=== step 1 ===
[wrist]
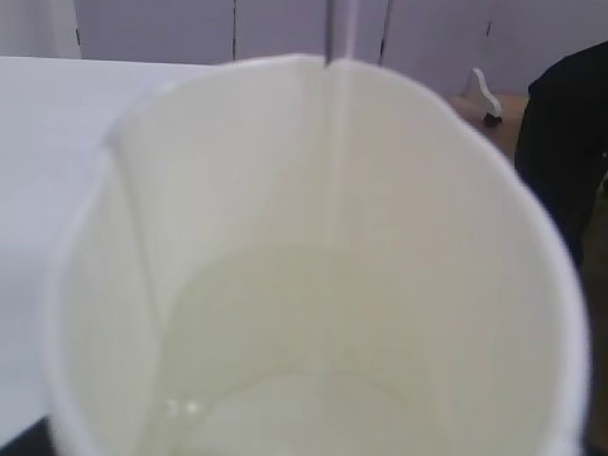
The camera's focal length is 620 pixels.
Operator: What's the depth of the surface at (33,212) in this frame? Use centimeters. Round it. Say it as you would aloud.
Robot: thirty centimetres
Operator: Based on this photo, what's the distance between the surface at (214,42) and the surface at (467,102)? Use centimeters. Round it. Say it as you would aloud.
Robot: ninety centimetres
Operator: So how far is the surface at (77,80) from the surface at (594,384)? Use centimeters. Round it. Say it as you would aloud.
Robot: one hundred eleven centimetres
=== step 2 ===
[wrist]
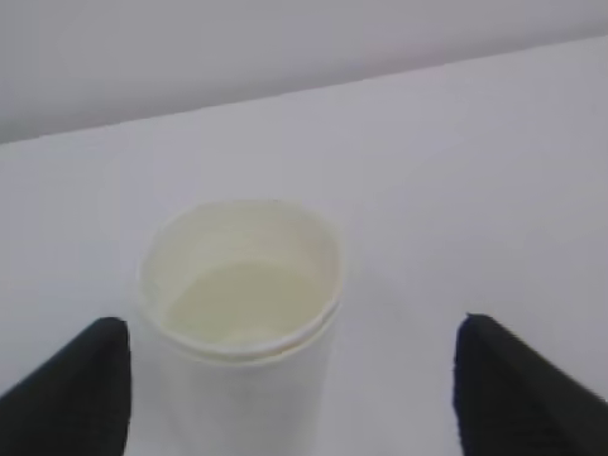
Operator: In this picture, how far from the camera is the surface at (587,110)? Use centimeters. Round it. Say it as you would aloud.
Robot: forty-five centimetres
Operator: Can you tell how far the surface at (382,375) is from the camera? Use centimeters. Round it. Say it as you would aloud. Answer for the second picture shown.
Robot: twenty-seven centimetres
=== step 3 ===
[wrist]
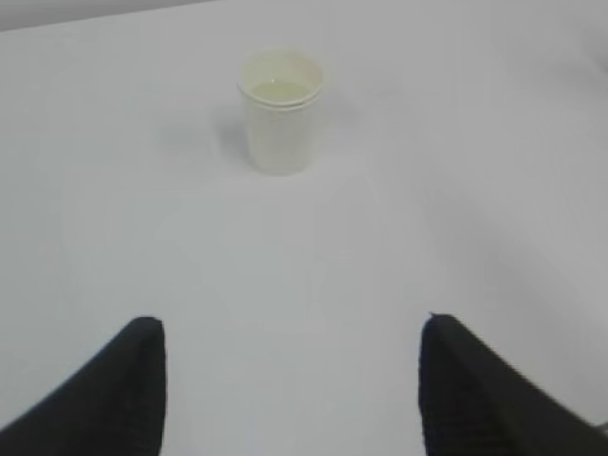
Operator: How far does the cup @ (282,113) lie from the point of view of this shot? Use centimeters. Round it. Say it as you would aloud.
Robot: forty-six centimetres
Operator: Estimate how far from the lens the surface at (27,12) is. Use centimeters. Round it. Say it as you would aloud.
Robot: sixty-eight centimetres
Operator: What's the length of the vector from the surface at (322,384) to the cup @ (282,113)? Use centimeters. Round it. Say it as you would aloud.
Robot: nineteen centimetres
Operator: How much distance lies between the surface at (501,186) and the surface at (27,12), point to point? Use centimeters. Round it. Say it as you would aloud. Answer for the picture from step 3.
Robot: fifty-four centimetres
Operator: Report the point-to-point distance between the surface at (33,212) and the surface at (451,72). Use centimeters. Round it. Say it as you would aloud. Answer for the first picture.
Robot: one hundred seventy-six centimetres
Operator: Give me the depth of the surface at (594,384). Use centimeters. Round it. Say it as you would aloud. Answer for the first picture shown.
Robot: one hundred twenty centimetres
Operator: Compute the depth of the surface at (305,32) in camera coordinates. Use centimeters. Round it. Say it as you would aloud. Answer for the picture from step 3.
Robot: sixty-seven centimetres
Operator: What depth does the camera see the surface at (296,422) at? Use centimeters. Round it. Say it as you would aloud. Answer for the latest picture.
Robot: thirty-nine centimetres
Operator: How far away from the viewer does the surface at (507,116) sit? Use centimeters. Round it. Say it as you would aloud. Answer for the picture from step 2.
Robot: forty-four centimetres
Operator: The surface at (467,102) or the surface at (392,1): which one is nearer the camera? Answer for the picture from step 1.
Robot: the surface at (392,1)
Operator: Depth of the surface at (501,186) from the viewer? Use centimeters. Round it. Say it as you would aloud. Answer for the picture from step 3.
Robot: fifty-three centimetres
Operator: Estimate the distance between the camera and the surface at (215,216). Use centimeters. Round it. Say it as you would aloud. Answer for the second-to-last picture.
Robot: twenty-one centimetres
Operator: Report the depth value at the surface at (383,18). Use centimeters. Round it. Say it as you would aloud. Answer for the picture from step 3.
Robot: seventy centimetres
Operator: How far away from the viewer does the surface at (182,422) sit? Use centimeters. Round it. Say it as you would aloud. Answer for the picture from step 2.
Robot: twenty-four centimetres
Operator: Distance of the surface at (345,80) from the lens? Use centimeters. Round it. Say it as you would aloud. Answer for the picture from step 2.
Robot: fifty-two centimetres
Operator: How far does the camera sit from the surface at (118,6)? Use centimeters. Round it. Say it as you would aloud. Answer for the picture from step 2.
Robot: forty-one centimetres
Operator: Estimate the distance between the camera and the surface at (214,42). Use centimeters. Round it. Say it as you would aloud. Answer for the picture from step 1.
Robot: one hundred fifty-one centimetres
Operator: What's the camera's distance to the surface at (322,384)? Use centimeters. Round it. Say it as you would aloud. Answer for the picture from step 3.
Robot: forty centimetres
